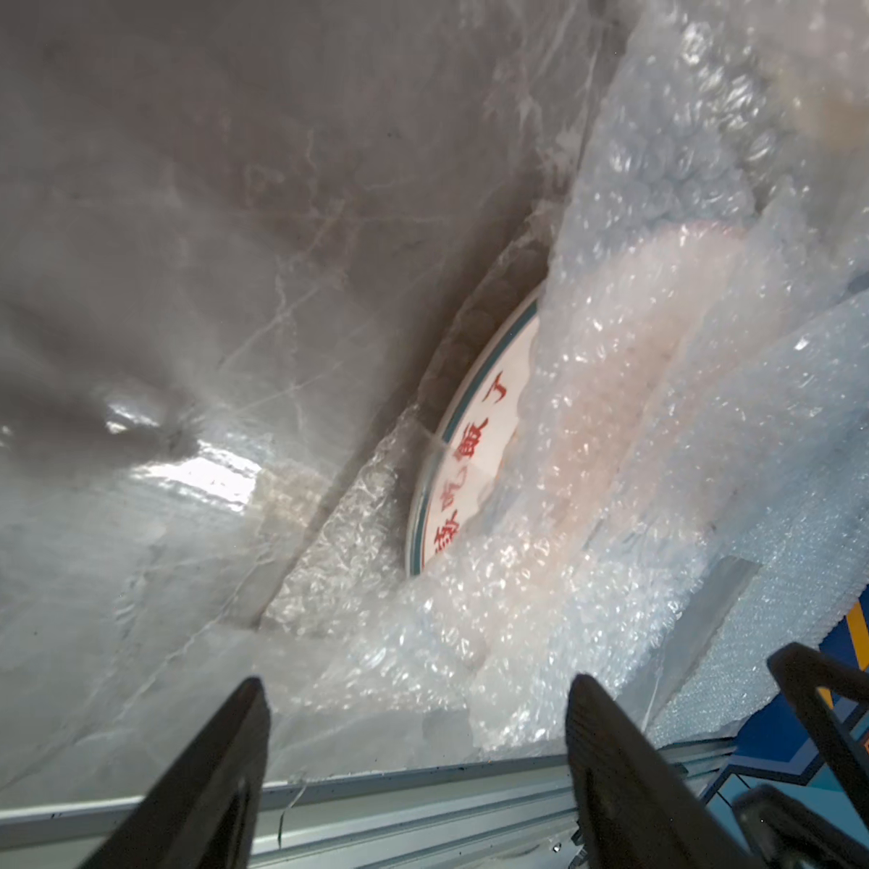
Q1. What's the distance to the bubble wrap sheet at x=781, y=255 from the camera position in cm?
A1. 18.6 centimetres.

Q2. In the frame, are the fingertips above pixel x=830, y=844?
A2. Yes.

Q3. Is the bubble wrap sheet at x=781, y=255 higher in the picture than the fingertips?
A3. Yes.

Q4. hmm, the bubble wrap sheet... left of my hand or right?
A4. Right.

